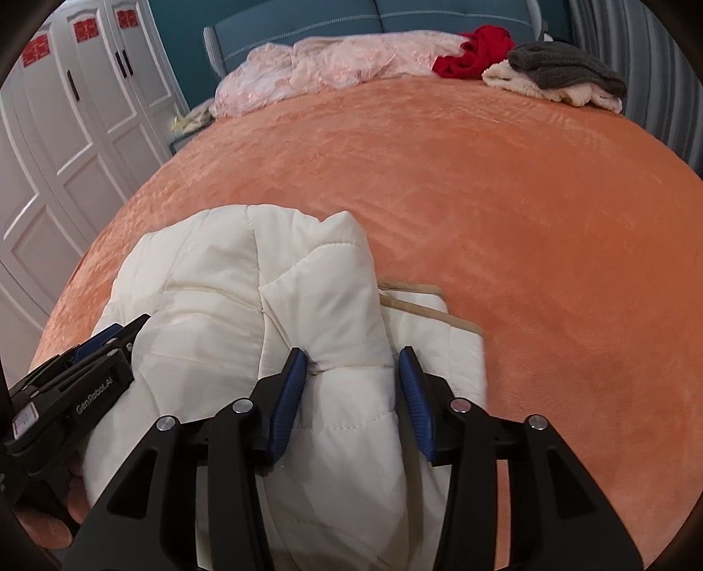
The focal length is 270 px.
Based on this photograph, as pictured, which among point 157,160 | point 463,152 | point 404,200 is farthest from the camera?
point 157,160

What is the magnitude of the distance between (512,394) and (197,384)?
0.16 metres

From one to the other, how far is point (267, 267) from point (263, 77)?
46.33 inches

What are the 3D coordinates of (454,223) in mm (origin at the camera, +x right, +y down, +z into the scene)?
(87, -55, 217)

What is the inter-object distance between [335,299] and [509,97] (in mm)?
760

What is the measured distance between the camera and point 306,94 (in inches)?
32.93

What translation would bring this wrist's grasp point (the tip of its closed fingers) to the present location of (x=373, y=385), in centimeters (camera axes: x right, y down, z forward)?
(0.8, 0.4, -2.1)

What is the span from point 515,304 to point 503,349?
36 millimetres

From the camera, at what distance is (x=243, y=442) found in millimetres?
61

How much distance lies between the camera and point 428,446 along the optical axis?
0.07 m

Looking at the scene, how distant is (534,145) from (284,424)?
44.7 centimetres

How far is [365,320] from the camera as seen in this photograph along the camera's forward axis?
0.12m

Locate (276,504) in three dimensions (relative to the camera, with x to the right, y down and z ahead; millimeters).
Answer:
(-31, 87, 80)

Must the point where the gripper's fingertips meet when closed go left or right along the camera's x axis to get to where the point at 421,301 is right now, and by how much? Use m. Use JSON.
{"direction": "right", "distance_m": 0.037}

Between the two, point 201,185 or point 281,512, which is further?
point 201,185

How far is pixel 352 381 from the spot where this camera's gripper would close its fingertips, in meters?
0.02

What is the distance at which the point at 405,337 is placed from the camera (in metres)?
0.13

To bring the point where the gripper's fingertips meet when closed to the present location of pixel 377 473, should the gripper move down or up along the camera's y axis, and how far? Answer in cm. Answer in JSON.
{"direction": "down", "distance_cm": 3.3}

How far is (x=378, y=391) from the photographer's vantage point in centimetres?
10.6

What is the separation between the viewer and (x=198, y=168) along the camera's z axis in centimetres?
51.2

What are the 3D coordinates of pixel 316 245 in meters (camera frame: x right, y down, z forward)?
(-0.018, -0.022, 0.136)

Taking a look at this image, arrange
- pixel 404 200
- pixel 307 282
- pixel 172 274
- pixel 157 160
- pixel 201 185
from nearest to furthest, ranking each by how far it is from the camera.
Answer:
pixel 307 282, pixel 172 274, pixel 404 200, pixel 201 185, pixel 157 160

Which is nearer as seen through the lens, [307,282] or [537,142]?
[307,282]

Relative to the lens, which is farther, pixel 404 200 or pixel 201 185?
pixel 201 185

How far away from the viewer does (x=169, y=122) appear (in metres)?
1.24

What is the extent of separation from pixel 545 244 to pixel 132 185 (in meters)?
1.70

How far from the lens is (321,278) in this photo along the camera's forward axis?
0.12 meters
